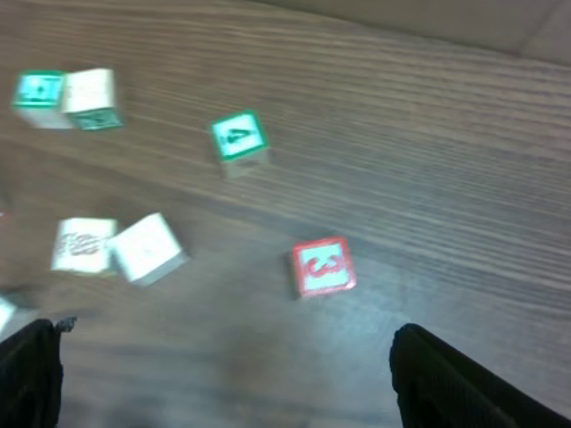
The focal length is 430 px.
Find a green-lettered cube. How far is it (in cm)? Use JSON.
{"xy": [239, 137], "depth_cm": 26.7}
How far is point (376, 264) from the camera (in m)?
0.264
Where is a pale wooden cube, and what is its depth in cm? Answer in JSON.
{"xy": [149, 251], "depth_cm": 25.0}
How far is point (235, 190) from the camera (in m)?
0.289
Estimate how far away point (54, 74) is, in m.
0.298
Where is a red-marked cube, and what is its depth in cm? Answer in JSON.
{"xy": [325, 274], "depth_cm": 23.5}
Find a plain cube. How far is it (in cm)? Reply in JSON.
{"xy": [84, 253], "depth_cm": 25.4}
